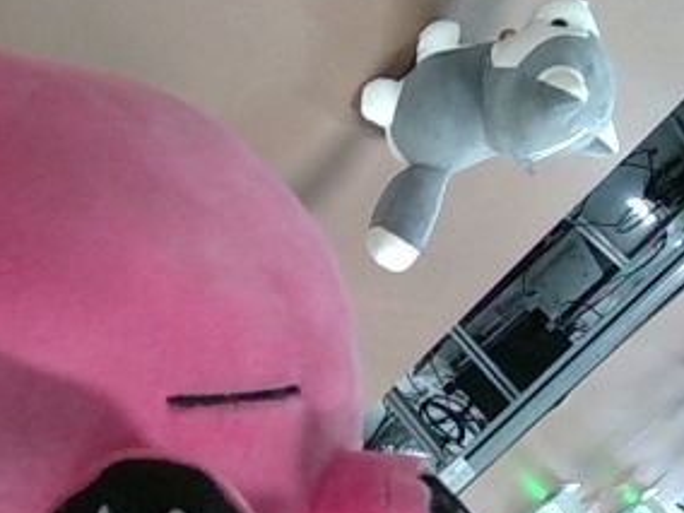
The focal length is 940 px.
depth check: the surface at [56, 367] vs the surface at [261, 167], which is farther It would be the surface at [261, 167].
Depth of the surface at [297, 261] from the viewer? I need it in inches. 8.5 in.
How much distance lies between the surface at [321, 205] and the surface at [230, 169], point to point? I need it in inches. Estimated: 27.7 in.
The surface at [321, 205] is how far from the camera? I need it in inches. Close to 36.1 in.
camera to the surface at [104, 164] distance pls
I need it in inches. Somewhere near 7.8 in.
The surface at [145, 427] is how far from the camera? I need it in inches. The camera is 7.5 in from the surface at [145, 427].
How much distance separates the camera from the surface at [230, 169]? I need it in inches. It's roughly 8.4 in from the lens.
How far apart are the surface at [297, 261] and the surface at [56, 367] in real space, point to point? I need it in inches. Roughly 2.4 in.
